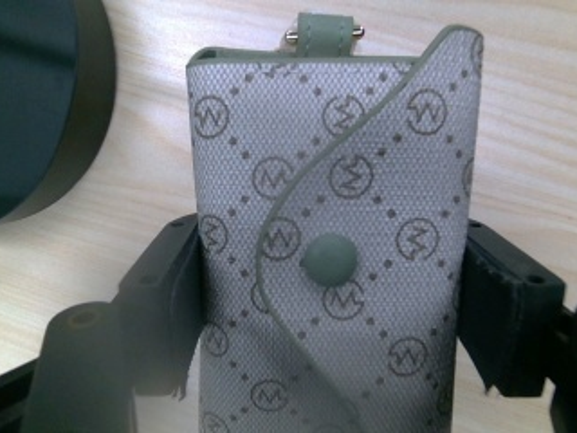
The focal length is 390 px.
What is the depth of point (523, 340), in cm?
6.6
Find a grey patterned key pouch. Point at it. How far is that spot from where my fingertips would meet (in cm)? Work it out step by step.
Where the fingertips would meet: at (317, 239), depth ~ 11.2 cm
Grey patterned key pouch: at (332, 132), depth ~ 6.5 cm
Ahead = object depth - fingertip depth = 6.5 - 11.2 = -4.7 cm
Right of the fingertips ~ -0.1 cm
Down from the fingertips ~ -2.0 cm
Straight-line distance = sqrt(ahead**2 + right**2 + down**2) = sqrt((-4.7)**2 + (-0.1)**2 + (-2.0)**2) = 5.1 cm
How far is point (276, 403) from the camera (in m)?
0.077
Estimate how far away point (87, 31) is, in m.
0.153
